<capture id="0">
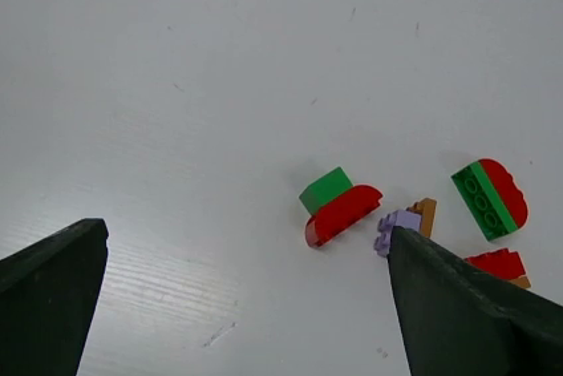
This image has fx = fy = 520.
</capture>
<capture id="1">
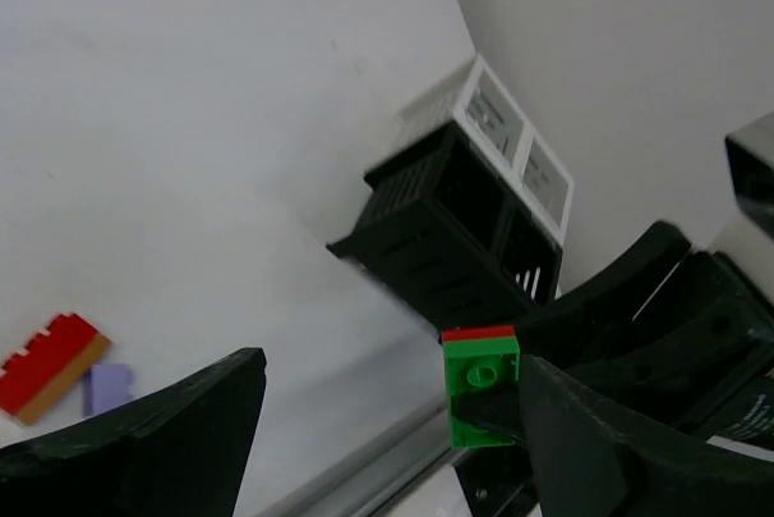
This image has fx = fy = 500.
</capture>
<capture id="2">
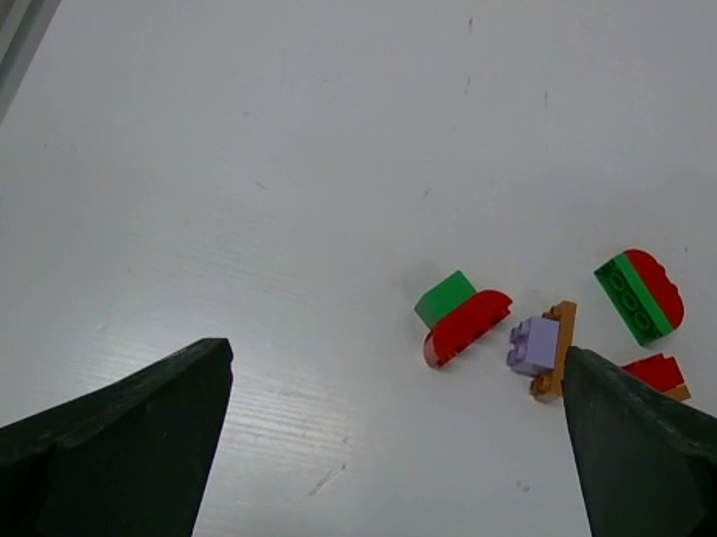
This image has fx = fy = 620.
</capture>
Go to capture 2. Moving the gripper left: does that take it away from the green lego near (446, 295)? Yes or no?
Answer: yes
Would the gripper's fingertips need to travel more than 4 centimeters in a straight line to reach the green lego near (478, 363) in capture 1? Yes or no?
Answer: yes
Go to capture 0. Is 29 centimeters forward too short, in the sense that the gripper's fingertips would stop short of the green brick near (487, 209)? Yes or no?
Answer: no
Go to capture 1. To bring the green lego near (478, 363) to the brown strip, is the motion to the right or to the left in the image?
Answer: left
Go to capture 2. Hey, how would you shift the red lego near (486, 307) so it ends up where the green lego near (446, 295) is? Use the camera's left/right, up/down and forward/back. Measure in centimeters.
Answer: left: 2.5 centimeters, up: 0.8 centimeters, back: 0.1 centimeters
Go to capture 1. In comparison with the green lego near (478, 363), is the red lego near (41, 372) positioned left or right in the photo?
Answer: left
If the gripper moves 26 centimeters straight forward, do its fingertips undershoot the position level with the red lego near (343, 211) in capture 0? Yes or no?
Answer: no
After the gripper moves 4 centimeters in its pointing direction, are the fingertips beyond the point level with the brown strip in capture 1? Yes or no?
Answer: no
